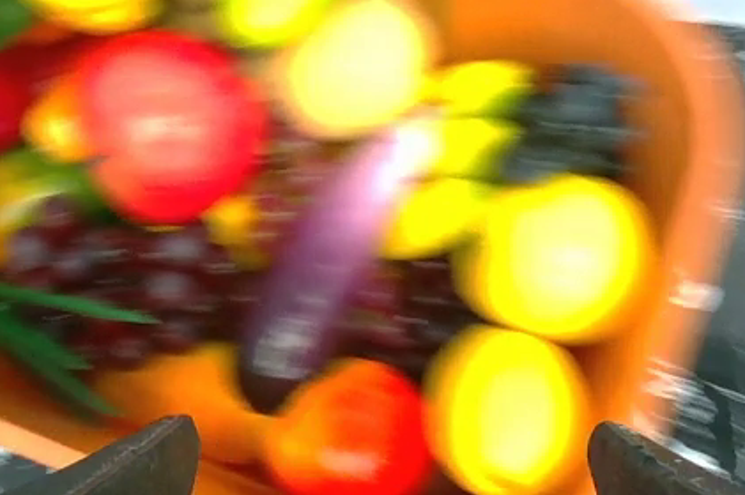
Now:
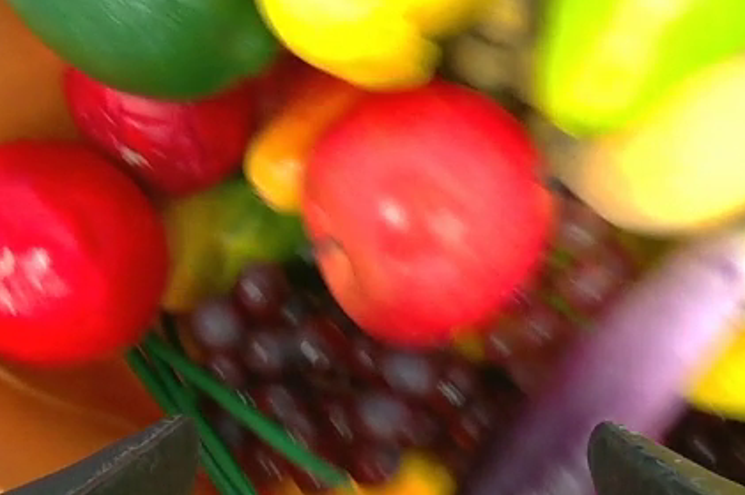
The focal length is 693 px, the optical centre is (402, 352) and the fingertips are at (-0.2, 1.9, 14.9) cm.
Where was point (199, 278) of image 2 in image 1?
[4, 222]
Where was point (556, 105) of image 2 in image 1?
[241, 28]
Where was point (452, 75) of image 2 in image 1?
[168, 25]
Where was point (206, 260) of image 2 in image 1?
[8, 207]
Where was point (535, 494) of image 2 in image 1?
[289, 317]
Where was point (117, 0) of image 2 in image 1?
out of view
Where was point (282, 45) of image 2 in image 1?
[32, 11]
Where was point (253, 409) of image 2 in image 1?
[67, 309]
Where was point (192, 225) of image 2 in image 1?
out of view
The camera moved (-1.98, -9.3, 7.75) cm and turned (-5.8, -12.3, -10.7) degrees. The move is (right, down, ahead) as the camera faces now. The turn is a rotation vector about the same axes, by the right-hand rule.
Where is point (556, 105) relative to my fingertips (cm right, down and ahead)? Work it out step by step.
Same point in image 1: (241, 28)
Lens distortion: small
Without the rotation = (241, 28) rotated by (5.8, 12.3, 10.7) degrees = (459, -67)
Disparity in y = -67 - 105 = -172 px
Pixels from centre = -67 - 352 = -419 px
Depth = (focal length * move down - pixels from centre * move ahead) / disparity = (693 * (-9.3) - (-419) * 7.75) / (-172) = (-6444.9 - (-3247.25)) / (-172) = -3197.65 / (-172) = 18.6 cm
Right of the camera = (x - centre x) * depth / focal length = (556 - 402) * 18.6 / 693 = 4.1 cm
Down from the camera = (y - centre y) * depth / focal length = (105 - 352) * 18.6 / 693 = -6.6 cm
Offset = (right, down, depth) - fingertips = (4.1, -6.6, 18.6) - (-0.2, 1.9, 14.9) = (4.3, -8.5, 3.7) cm
Between the fingers? no
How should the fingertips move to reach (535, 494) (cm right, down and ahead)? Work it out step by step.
Same point in image 1: (289, 317)
Lens distortion: small
Without the rotation = (289, 317) rotated by (5.8, 12.3, 10.7) degrees = (453, 240)
Disparity in y = 240 - 494 = -254 px
Pixels from centre = 240 - 352 = -112 px
Depth = (focal length * move down - pixels from centre * move ahead) / disparity = (693 * (-9.3) - (-112) * 7.75) / (-254) = (-6444.9 - (-868)) / (-254) = -5576.9 / (-254) = 22.0 cm
Right of the camera = (x - centre x) * depth / focal length = (535 - 402) * 22.0 / 693 = 4.2 cm
Down from the camera = (y - centre y) * depth / focal length = (494 - 352) * 22.0 / 693 = 4.5 cm
Offset = (right, down, depth) - fingertips = (4.2, 4.5, 22.0) - (-0.2, 1.9, 14.9) = (4.4, 2.6, 7.1) cm
Between the fingers? no
